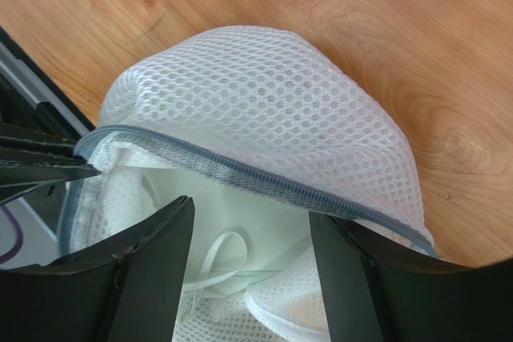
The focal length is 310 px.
For the fingers to line up with the bag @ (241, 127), the hand should shift 0.3 centimetres to the left.
The bag sits 11.2 centimetres from the camera.
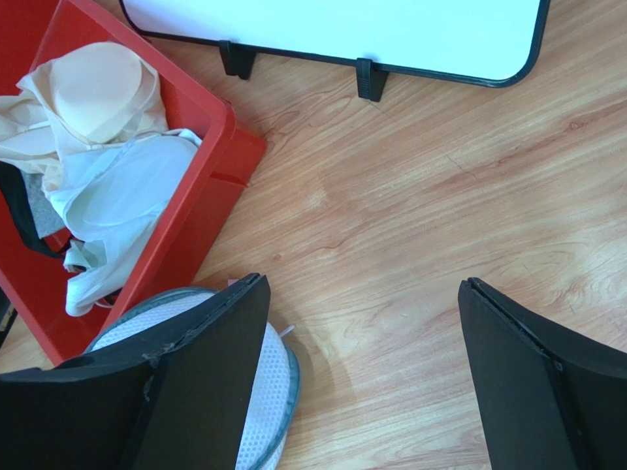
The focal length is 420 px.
For the fingers to line up with the white laundry bag @ (273, 399), the hand should shift 6.8 centimetres to the left.
The white laundry bag @ (273, 399) sits 32.5 centimetres from the camera.
